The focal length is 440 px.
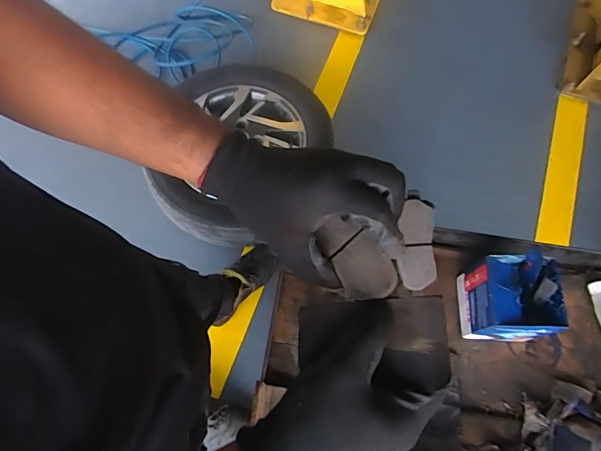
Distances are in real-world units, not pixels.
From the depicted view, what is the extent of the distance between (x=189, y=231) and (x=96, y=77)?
106.2 cm

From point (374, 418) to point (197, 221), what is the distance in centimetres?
104.3

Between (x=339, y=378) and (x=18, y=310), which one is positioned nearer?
(x=18, y=310)

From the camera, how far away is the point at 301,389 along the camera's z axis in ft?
1.011

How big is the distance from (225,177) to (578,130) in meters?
2.027

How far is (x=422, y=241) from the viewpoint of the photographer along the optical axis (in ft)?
1.701

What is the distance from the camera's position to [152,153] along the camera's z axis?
0.337m

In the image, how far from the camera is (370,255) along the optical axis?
0.356m

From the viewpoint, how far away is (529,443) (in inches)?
18.82

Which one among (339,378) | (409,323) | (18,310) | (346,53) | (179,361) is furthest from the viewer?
(346,53)

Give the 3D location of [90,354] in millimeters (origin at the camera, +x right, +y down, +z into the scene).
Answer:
(-143, 88, 302)

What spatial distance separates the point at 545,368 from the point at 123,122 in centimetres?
52.5

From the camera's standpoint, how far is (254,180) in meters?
0.331

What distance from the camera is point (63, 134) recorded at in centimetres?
34.6

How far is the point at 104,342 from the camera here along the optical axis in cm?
31.7

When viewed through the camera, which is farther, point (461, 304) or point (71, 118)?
point (461, 304)

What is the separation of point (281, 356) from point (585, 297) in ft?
1.273

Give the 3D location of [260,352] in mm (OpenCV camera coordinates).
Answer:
(-116, 366, 1273)

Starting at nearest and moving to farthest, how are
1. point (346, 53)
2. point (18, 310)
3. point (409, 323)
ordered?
point (18, 310) → point (409, 323) → point (346, 53)

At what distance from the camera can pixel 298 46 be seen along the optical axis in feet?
6.193

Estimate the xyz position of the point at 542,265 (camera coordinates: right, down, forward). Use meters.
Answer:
(0.260, 0.043, 0.476)

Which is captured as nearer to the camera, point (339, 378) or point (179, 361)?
point (339, 378)

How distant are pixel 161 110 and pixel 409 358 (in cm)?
26.0
